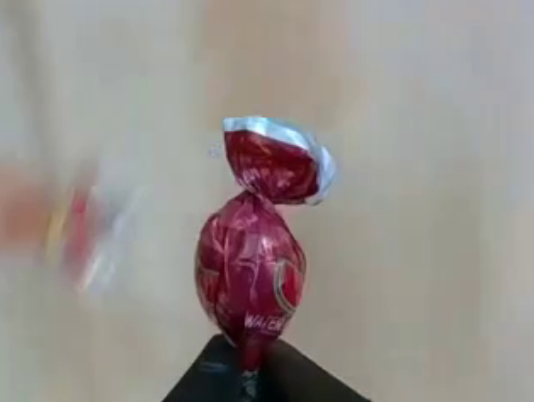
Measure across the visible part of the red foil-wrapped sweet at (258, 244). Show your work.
Actual size ≈ 1.8 cm
Edges: (202, 232), (303, 254)
Apparent size = √((303 - 202)² + (254 - 232)²) = 103 px
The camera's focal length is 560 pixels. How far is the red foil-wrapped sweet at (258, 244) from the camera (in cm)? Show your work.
Distance = focal length · actual size / apparent size = 560 · 1.8 / 103 = 9.8 cm
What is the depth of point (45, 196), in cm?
15.8
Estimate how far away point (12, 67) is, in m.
0.159
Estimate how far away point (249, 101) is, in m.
0.153
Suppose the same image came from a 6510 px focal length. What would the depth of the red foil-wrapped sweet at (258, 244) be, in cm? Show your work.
Distance = focal length · actual size / apparent size = 6510 · 1.8 / 103 = 113.8 cm
